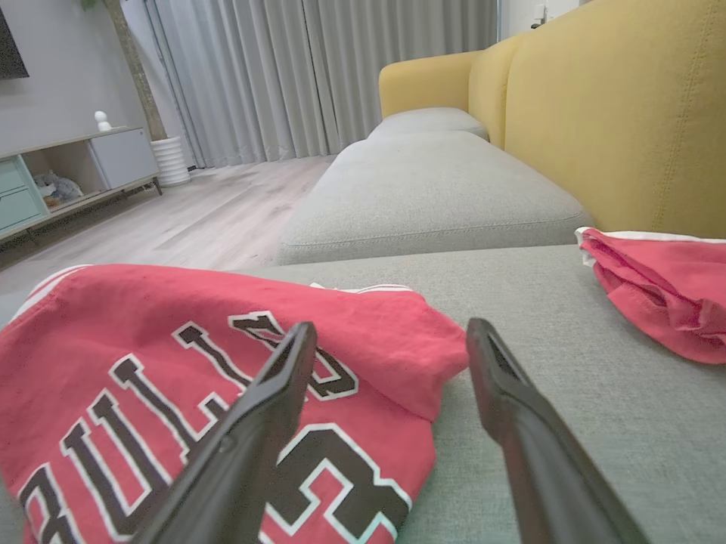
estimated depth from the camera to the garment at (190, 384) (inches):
6.5
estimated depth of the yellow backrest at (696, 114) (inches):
17.4
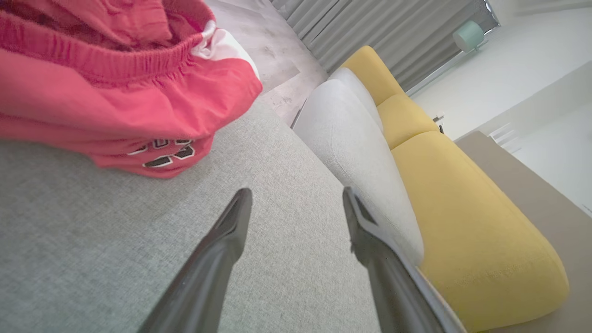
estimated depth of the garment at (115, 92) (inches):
4.2
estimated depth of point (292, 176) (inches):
11.5
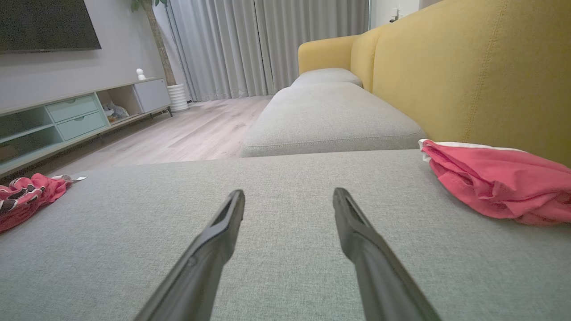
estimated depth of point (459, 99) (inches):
20.3
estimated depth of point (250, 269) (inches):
8.2
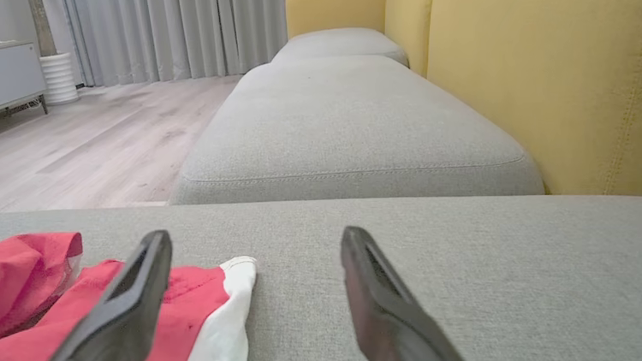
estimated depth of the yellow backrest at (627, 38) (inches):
21.5
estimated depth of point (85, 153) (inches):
73.4
